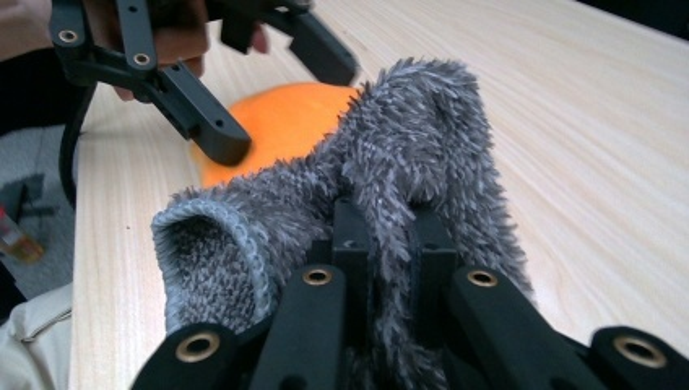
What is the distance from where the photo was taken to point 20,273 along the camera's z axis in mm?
1011

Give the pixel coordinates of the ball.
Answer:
(285, 122)

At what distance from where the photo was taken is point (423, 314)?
0.248ft

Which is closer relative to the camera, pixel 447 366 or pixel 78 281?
pixel 447 366

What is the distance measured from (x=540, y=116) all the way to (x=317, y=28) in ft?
0.713

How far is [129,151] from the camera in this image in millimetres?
278

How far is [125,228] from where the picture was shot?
227 millimetres

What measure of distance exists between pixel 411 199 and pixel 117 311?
0.597ft

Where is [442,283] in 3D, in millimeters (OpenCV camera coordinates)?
(21, 18, 74)

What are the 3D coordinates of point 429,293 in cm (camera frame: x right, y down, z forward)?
(1.8, 2.1, 7.4)

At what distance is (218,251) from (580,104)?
1.088 ft

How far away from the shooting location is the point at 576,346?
0.060m

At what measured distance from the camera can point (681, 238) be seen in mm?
211

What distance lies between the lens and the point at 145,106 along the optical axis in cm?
32.2

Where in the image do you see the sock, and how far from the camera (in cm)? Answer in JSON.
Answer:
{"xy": [390, 163], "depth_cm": 8.9}

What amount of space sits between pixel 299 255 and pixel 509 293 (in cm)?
4.9

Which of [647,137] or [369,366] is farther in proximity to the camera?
[647,137]

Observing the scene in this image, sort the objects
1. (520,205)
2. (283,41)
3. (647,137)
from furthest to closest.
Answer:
(283,41), (647,137), (520,205)

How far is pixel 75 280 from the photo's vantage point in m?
0.202
